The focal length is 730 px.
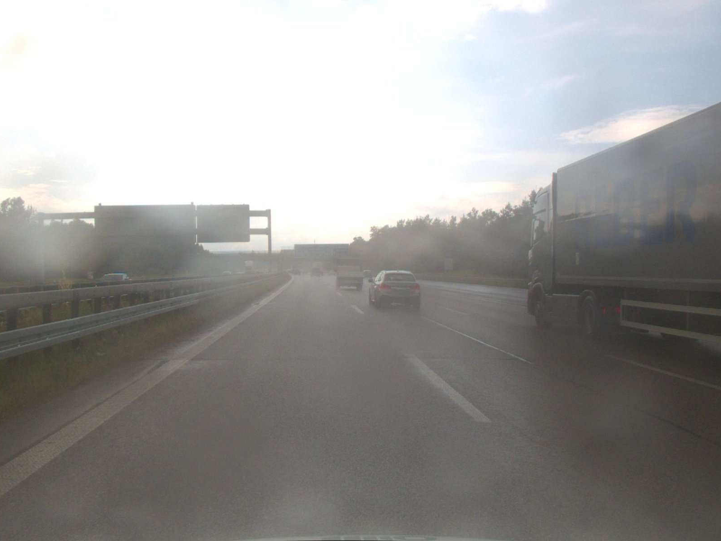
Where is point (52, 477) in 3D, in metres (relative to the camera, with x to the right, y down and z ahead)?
(-2.32, 1.48, 5.42)

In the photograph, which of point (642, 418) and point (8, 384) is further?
point (8, 384)

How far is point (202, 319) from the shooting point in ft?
66.5

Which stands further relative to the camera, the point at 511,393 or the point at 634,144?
the point at 634,144

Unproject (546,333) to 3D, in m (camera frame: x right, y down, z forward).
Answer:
(4.53, 1.47, 17.91)

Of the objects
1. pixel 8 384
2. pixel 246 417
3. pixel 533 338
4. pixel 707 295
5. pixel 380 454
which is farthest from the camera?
pixel 533 338

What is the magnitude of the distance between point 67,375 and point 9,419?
2.63 metres

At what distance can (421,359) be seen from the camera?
40.3ft

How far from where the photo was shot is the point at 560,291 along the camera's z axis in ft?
61.3

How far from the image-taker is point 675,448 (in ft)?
20.6

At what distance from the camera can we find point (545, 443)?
6430 millimetres

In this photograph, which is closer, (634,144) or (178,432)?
(178,432)

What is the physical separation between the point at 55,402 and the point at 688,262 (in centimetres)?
1004

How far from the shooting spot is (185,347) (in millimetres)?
14223

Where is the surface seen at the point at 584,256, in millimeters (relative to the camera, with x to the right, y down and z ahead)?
(4902, -288, 16083)

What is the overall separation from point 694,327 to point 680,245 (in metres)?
3.45

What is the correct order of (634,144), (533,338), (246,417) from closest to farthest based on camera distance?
(246,417)
(634,144)
(533,338)

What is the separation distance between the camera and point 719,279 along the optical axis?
451 inches

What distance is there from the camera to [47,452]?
600 centimetres

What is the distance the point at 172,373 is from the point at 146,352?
274 centimetres

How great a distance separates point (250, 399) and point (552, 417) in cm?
335

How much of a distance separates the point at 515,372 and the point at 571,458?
489cm

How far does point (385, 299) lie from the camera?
2766 centimetres
